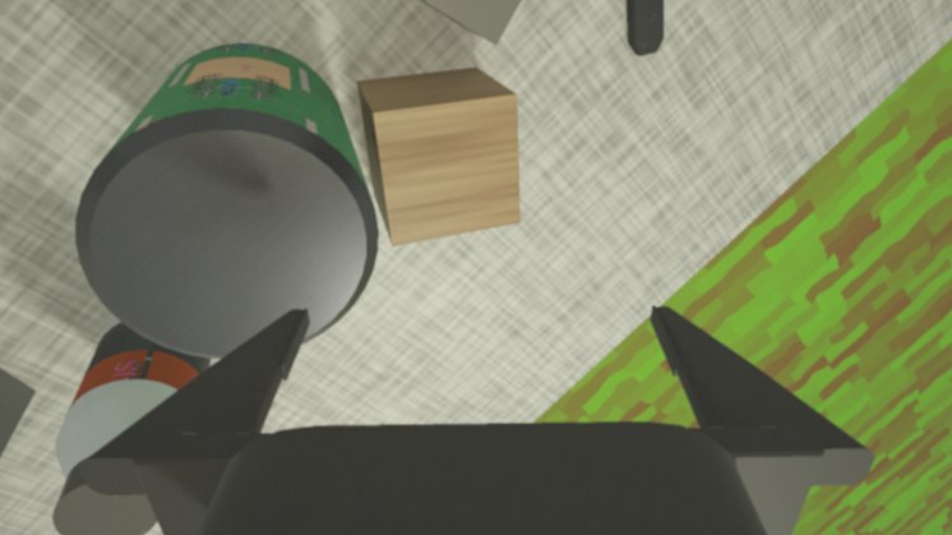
**Question:** How big is the sideways gap from the hand to the block at (442, 152), and which way, in centimeters? Tell me briefly.
**Answer:** For the block at (442, 152): 1.4 cm left.

**Question:** how much do we shift the wrist sideways to center the fingers on the can
Report lengths in centimeters. Tell me briefly.
**Answer:** 6.3 cm left to line up with the can.

**Question:** If we only count the gripper's forward direction, how far is the block at (442, 152) from the fingertips, in centimeters? Tell me briefly.
**Answer:** Something like 9.5 cm.

**Question:** wrist camera: gripper needs up or down to point at the can? Tell me briefly.
**Answer:** Needs to go up.

**Question:** What is the forward (approach-axis) distance from the jaw tips to the can, in centimeters? Tell me briefly.
**Answer:** Close to 2.1 cm.

**Question:** Forward distance along the tool axis, fingertips to the bottle, in centimeters? Tell me briefly.
**Answer:** Approximately 3.7 cm.

**Question:** How far back from the lens is the spot at pixel (577, 227), in centimeters? Tell me briefly.
**Answer:** Somewhere near 31.9 cm.

**Question:** The bottle is to the right of the end effector, true? Yes or no?
**Answer:** no

